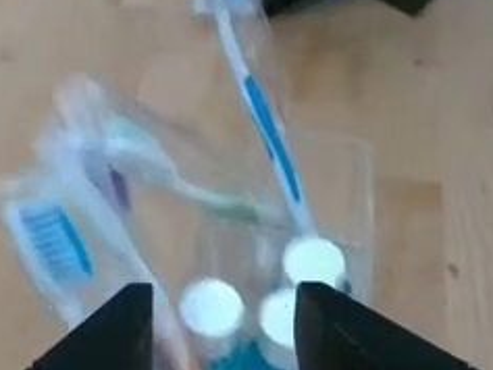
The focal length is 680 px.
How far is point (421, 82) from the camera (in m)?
0.419
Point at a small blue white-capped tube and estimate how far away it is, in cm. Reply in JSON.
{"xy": [209, 302], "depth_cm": 24.4}
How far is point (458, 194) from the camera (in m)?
0.369
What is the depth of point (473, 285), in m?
0.337
